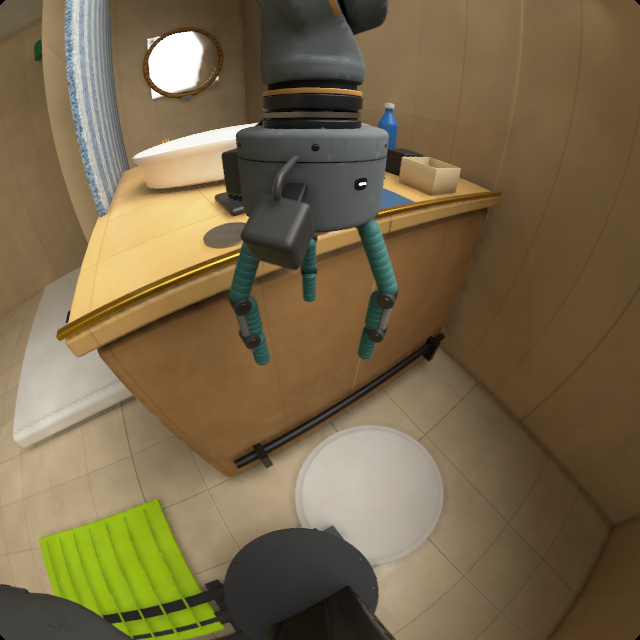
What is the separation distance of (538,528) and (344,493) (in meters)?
0.945

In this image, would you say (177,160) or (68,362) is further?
(68,362)

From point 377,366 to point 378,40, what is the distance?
5.008ft

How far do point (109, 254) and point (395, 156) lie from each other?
815 millimetres

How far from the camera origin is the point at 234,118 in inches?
82.83

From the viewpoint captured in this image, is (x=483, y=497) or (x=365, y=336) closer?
(x=365, y=336)

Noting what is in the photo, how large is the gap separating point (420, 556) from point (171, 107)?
11.416ft

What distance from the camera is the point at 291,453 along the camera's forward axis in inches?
39.87

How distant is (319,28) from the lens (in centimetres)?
8.2

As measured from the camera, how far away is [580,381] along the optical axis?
0.713 m

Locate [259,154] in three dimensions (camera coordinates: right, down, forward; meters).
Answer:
(-0.033, -0.089, 0.124)

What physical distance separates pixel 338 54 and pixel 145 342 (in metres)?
0.439

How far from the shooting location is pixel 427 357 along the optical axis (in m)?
1.220

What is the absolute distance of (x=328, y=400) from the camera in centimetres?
93.2

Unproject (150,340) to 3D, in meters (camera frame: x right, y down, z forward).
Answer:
(-0.273, 0.033, 0.376)

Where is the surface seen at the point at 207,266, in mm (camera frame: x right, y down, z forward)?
(-156, -74, 348)

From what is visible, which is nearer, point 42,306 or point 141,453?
point 141,453

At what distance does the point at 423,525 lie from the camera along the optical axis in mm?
765

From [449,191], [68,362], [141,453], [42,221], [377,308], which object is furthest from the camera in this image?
[42,221]

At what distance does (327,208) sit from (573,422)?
54.51 inches

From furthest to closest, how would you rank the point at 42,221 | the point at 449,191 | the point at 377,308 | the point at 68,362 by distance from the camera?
the point at 42,221 > the point at 68,362 > the point at 449,191 > the point at 377,308

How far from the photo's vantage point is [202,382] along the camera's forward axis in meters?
0.506

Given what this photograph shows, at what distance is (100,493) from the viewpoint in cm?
75.7
